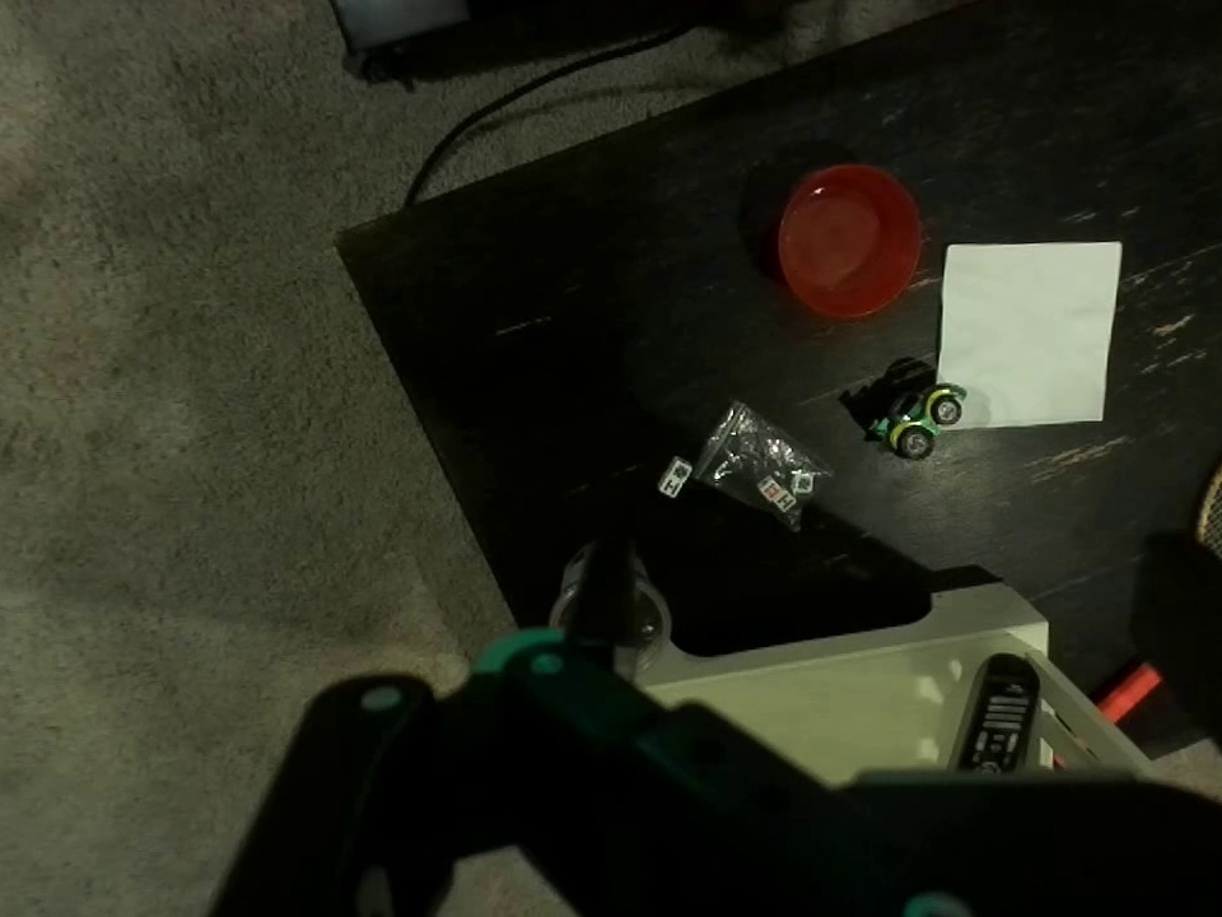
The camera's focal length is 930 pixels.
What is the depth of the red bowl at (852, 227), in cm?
75.4
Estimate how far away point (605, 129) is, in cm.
114.3
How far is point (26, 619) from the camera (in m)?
1.204
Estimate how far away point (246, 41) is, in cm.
105.2
